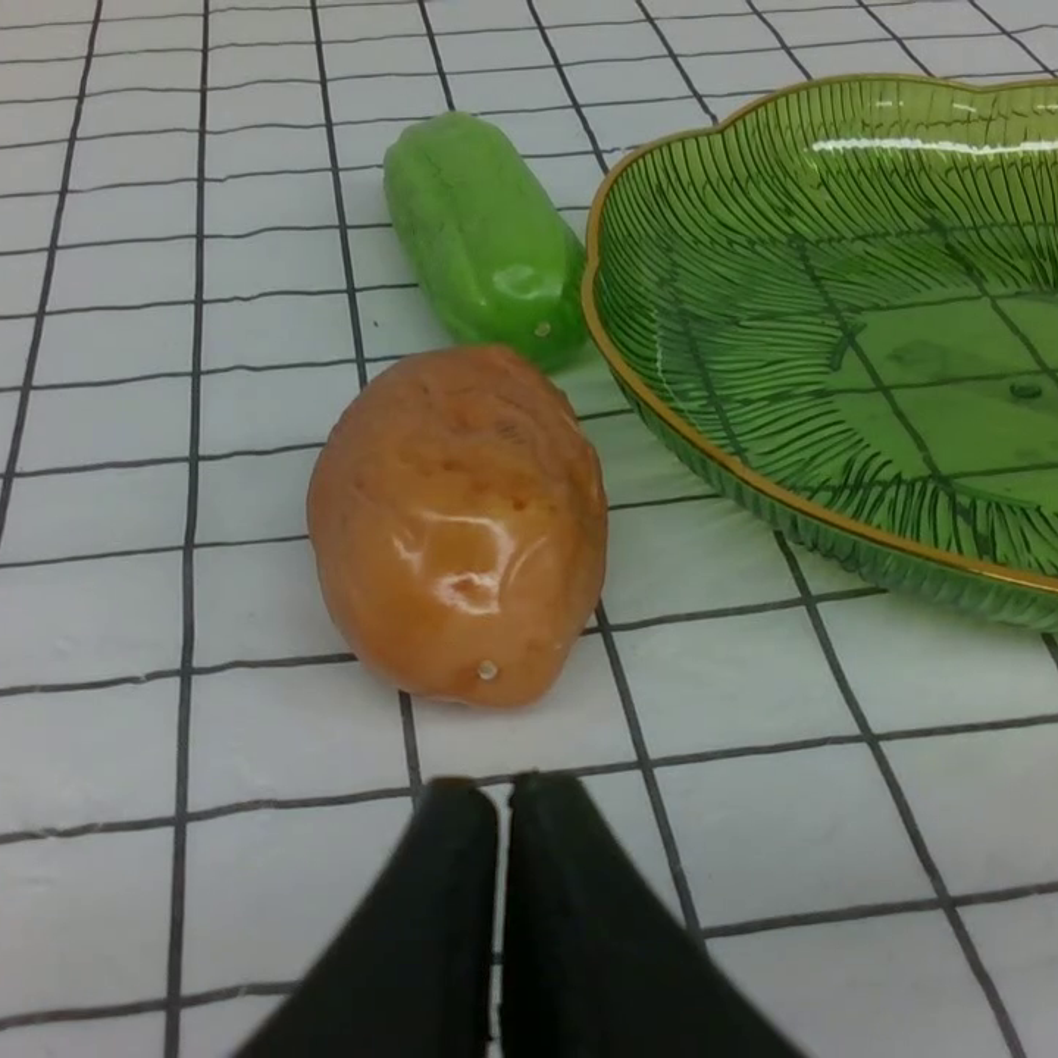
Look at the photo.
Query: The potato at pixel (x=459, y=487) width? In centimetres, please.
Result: Roughly 6.1 centimetres.
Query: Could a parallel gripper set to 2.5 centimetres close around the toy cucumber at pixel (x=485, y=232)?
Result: no
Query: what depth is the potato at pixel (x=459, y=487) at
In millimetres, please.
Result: The camera is 255 millimetres from the potato at pixel (x=459, y=487).
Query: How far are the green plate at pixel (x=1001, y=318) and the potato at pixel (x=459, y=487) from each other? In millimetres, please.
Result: About 216 millimetres apart.
